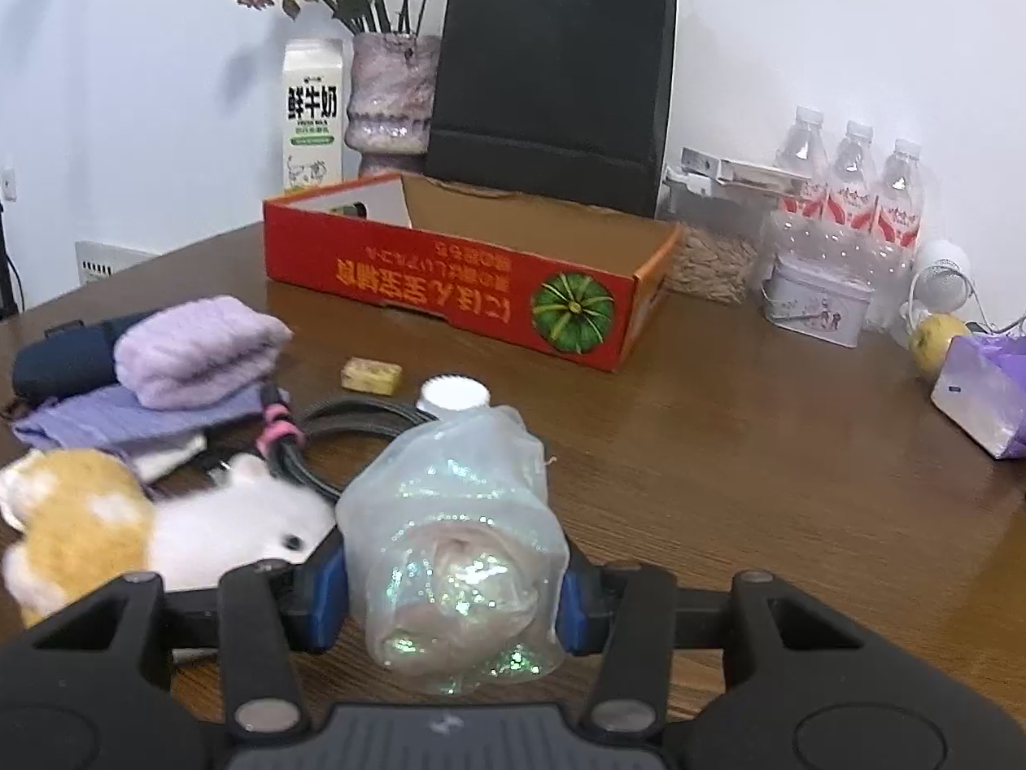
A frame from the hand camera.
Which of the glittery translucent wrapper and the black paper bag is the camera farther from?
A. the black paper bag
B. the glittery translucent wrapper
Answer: A
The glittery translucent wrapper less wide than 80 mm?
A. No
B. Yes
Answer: B
